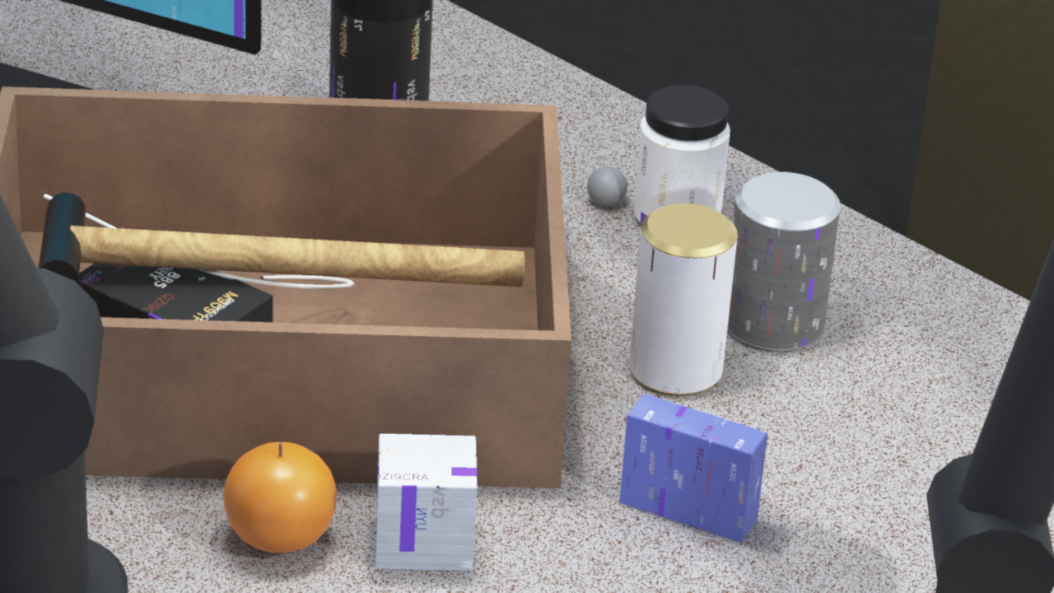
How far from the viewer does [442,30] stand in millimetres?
2526

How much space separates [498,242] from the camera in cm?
224.7

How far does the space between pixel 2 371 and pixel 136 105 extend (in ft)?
1.655

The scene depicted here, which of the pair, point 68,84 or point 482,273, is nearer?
point 482,273

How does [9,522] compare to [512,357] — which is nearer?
[9,522]

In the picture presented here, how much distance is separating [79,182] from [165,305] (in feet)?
0.720

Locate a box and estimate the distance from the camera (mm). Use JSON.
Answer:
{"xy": [692, 467], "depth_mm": 1959}

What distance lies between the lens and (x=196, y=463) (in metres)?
1.993

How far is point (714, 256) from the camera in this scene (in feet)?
6.703

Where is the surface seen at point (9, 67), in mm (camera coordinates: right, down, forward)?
(-414, -184, 2418)

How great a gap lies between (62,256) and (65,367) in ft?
0.942

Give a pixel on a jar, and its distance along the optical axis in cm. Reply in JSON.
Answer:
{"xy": [682, 150], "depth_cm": 222.7}

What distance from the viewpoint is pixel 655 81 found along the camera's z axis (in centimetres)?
380.0

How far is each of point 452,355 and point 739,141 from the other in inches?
70.15

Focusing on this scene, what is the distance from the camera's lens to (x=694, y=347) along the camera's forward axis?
2081mm

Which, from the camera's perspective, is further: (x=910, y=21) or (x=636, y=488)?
(x=910, y=21)

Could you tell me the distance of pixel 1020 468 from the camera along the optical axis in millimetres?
1751

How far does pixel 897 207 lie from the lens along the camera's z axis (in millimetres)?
3580

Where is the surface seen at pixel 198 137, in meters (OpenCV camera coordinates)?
(-0.238, -0.115, 2.190)
